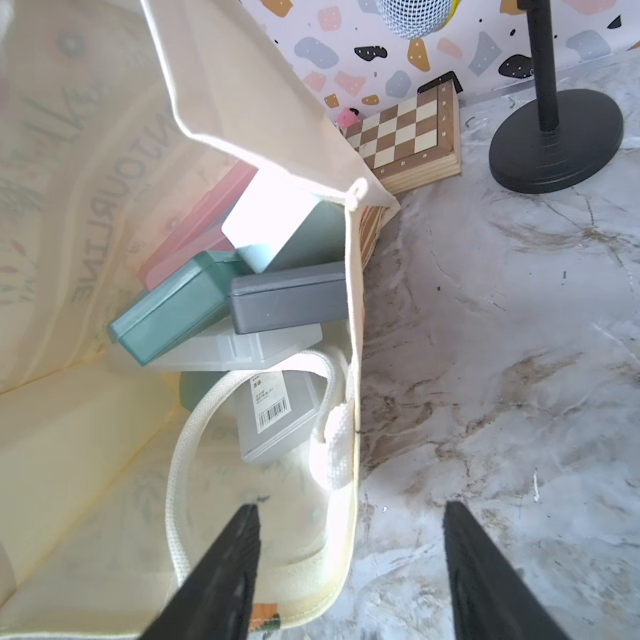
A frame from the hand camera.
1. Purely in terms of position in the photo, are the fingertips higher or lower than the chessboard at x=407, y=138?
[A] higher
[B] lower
[B] lower
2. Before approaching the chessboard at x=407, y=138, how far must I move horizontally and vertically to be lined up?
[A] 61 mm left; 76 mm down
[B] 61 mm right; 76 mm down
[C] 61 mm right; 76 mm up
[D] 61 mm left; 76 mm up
[C] 61 mm right; 76 mm up
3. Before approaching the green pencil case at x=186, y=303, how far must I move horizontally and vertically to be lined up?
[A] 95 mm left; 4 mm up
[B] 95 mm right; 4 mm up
[A] 95 mm left; 4 mm up
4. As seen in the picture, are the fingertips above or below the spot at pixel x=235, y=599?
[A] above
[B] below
[A] above
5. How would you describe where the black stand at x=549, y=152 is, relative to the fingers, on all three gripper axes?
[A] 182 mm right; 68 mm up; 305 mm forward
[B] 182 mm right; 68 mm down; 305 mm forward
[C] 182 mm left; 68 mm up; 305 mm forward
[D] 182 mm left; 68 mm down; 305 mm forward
[A] 182 mm right; 68 mm up; 305 mm forward
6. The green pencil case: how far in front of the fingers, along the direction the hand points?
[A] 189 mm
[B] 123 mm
[B] 123 mm
